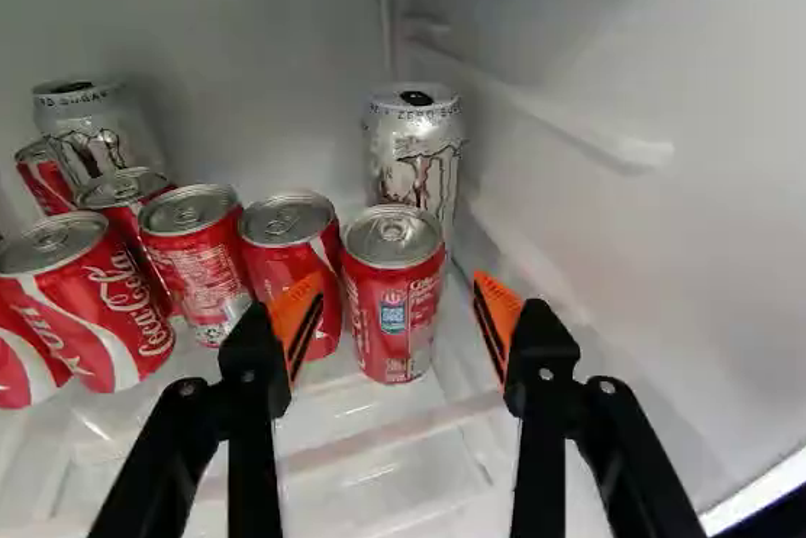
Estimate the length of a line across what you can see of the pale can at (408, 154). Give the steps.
Actual size ≈ 5.7 cm
Endpoints: (368, 149), (460, 161)
Size in the image = √((460 − 368)² + (161 − 149)²) = 93 px
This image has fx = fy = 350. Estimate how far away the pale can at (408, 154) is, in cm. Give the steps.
Depth = focal length × actual size / size in the image = 350 × 5.7 / 93 = 21.5 cm
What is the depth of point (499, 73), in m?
0.195
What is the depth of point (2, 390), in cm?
19.0
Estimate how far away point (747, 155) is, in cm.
9.5
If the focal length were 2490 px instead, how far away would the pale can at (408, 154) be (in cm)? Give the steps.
Depth = focal length × actual size / size in the image = 2490 × 5.7 / 93 = 152.6 cm
